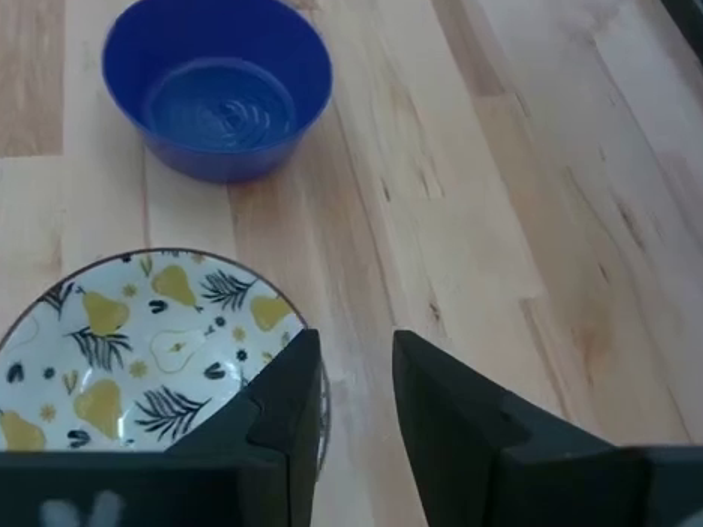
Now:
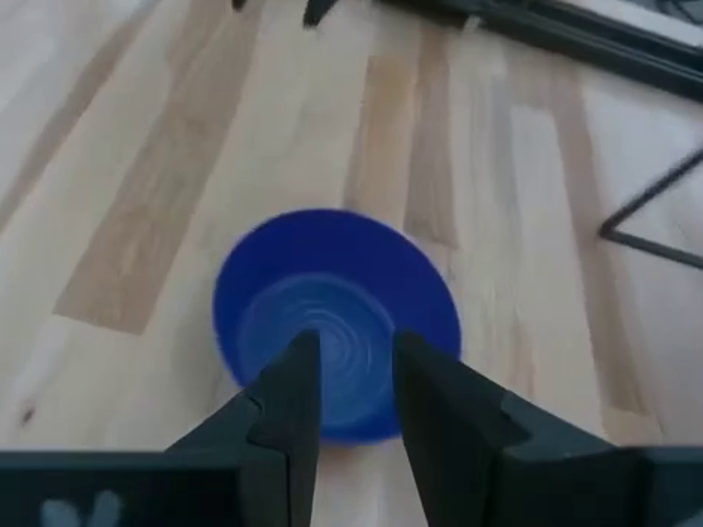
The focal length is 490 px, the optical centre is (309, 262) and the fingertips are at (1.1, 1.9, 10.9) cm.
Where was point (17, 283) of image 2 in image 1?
out of view
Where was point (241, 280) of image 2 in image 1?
[128, 72]
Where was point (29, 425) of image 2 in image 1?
out of view
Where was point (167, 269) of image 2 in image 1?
[61, 95]
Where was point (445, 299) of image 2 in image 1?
[319, 48]
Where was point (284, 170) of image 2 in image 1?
out of view
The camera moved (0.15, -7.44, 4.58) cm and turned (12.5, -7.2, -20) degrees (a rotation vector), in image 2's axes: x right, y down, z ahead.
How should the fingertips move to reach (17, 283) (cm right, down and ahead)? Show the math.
Same point in image 1: out of view, so can't triangulate
Estimated depth ~ 24.8 cm
Right of the camera ~ -15.0 cm
Down from the camera ~ 1.1 cm
From the fingertips = (right, down, depth) - fingertips = (-15.0, 1.1, 24.8) - (1.1, 1.9, 10.9) = (-16.1, -0.8, 13.9) cm
Would closing now pinch that exact spot? no
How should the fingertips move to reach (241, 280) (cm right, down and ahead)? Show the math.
Same point in image 1: (128, 72)
Lens distortion: small
Without the rotation = (128, 72) rotated by (-12.5, 7.2, 20) degrees = (254, 154)
Shift in y = 154 - 280 = -126 px
Pixels from centre = 154 - 262 = -108 px
Depth = (focal length * move down - pixels from centre * move ahead) / shift = (490 * (-7.44) - (-108) * 4.58) / (-126) = (-3645.6 - (-494.64)) / (-126) = -3150.96 / (-126) = 25.0 cm
Right of the camera = (x - centre x) * depth / focal length = (241 - 309) * 25.0 / 490 = -3.5 cm
Down from the camera = (y - centre y) * depth / focal length = (280 - 262) * 25.0 / 490 = 0.9 cm
From the fingertips = (right, down, depth) - fingertips = (-3.5, 0.9, 25.0) - (1.1, 1.9, 10.9) = (-4.6, -1.0, 14.1) cm
Would closing now pinch that exact spot? no
